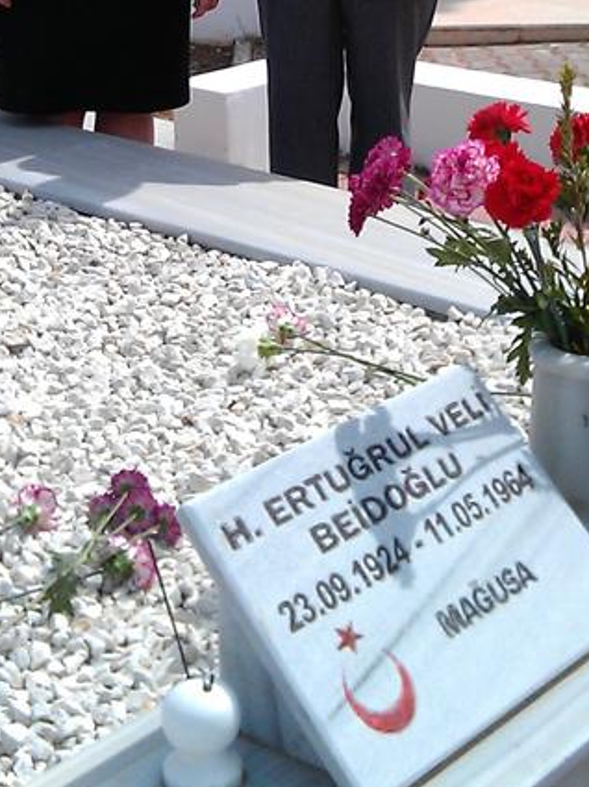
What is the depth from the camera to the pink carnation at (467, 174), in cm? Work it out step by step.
Edges: (463, 140), (463, 218)
Actual size across the view ~ 10.2 cm
Apparent size = 218 - 140 = 78 px
Focal length ~ 1910 px
Depth = focal length * actual size / apparent size = 1910 * 10.2 / 78 = 249.8 cm
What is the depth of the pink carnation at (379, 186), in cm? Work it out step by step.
Edges: (408, 148), (350, 231)
Actual size across the view ~ 13.9 cm
Apparent size = sqrt((408 - 350)**2 + (231 - 148)**2) = 101 px
Depth = focal length * actual size / apparent size = 1910 * 13.9 / 101 = 262.9 cm
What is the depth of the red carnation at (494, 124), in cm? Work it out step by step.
Edges: (467, 127), (530, 127)
Actual size across the view ~ 8.5 cm
Apparent size = 530 - 467 = 63 px
Depth = focal length * actual size / apparent size = 1910 * 8.5 / 63 = 257.7 cm
